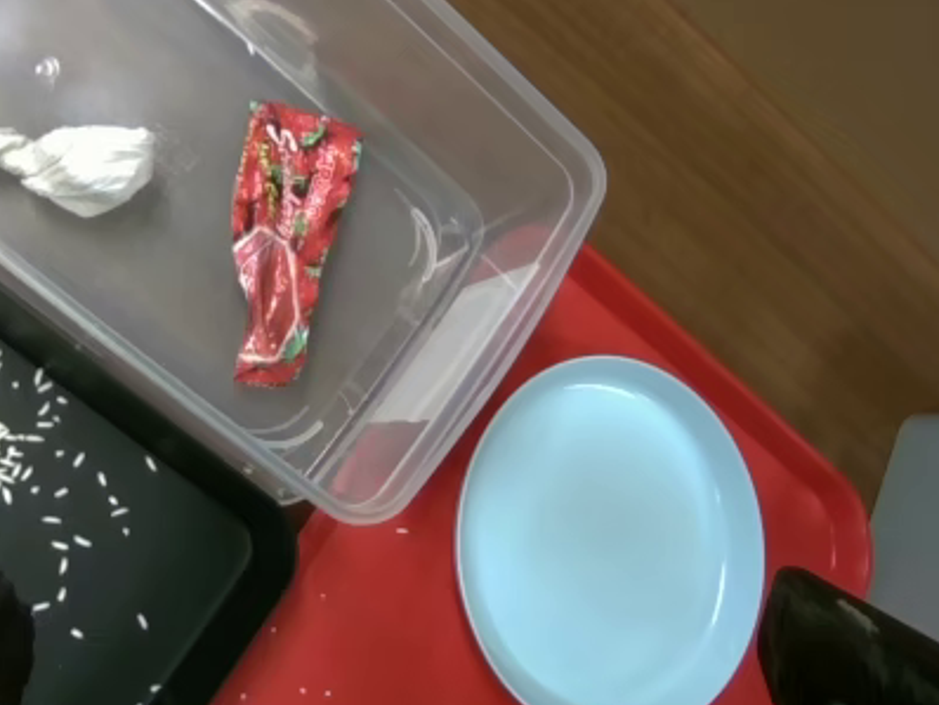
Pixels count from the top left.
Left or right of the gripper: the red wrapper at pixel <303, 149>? That's left.
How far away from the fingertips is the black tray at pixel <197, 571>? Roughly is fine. My estimate: 0.25 m.
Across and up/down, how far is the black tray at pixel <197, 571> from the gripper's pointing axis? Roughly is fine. You'd move 0.08 m to the left and 0.16 m down.
